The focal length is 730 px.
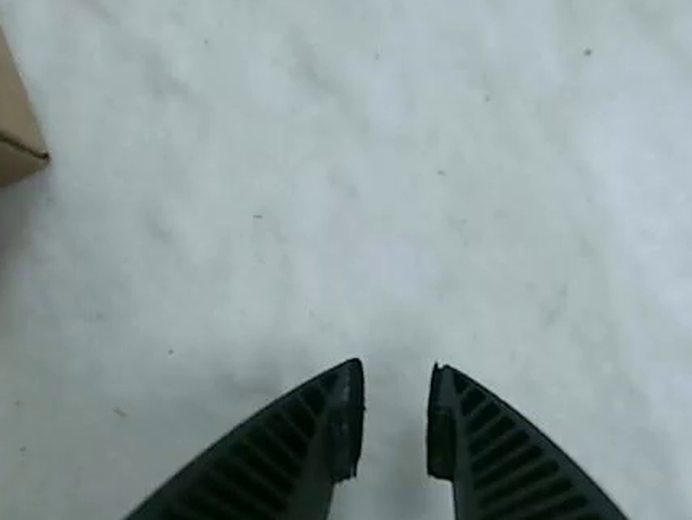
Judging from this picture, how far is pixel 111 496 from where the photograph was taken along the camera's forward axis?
0.186 meters

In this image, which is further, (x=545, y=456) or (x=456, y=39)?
(x=456, y=39)

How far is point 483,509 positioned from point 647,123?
13.9 cm

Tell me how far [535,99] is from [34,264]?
0.456 ft

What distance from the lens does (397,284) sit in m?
0.191

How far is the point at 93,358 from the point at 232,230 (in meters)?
0.048

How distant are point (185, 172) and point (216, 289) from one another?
0.032 metres

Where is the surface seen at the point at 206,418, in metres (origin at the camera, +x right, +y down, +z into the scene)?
(-0.035, 0.040, 0.188)

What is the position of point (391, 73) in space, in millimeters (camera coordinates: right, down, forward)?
(12, -50, 202)

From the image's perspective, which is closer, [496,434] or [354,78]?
[496,434]

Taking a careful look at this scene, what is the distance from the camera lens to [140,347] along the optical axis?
0.192 m

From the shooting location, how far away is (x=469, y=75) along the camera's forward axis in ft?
0.656

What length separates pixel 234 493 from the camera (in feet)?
0.334

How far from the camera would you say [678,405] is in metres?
0.184

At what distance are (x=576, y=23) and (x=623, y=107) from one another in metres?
0.027

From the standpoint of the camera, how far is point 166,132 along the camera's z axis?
202 mm

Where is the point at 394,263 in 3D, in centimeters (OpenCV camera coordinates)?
(1.3, 0.1, 19.2)

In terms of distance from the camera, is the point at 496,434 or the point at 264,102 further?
the point at 264,102

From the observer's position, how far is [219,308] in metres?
0.193

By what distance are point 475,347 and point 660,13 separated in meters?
0.107

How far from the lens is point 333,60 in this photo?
204 millimetres
